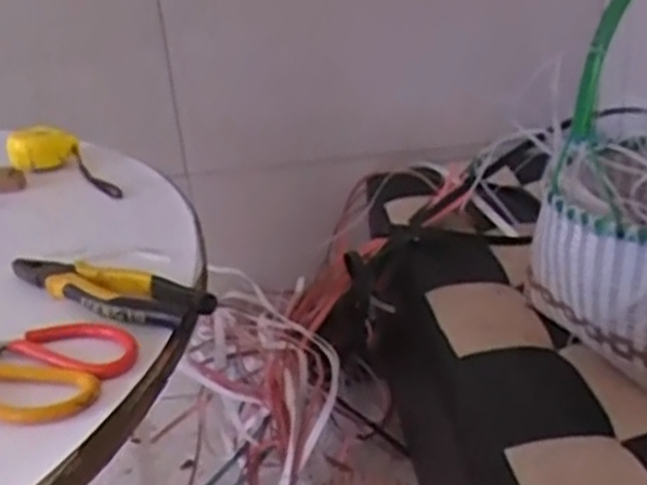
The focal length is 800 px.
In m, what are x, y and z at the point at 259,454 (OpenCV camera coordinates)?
(-0.096, 0.318, 1.204)

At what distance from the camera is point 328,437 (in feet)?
4.472

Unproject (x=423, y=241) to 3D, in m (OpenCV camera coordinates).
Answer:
(0.149, -0.001, 1.211)

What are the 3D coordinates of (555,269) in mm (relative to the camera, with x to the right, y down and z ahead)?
(264, 30, 925)

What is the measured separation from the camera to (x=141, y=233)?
0.793 m

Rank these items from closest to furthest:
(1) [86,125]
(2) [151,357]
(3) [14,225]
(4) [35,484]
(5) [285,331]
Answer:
(4) [35,484] → (2) [151,357] → (3) [14,225] → (5) [285,331] → (1) [86,125]

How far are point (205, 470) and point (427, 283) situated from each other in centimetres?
48.7

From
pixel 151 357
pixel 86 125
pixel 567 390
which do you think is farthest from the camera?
pixel 86 125

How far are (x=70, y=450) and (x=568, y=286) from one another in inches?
24.22

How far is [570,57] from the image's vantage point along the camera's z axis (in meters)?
0.885

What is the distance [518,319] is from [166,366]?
587 mm

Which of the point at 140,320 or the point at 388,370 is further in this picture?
the point at 388,370

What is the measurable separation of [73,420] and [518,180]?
1.067m

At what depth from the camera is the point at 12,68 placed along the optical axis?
6.618ft

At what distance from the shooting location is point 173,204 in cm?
82.1

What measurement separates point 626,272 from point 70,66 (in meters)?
1.532

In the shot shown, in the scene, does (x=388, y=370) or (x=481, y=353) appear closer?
(x=481, y=353)

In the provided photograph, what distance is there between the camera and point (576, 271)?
87.9cm

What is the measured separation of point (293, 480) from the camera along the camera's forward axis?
1.109 m

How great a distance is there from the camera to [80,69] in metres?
1.941

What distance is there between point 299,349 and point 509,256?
0.337 meters

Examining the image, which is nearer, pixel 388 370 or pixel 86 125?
pixel 388 370

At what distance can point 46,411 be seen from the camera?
486mm
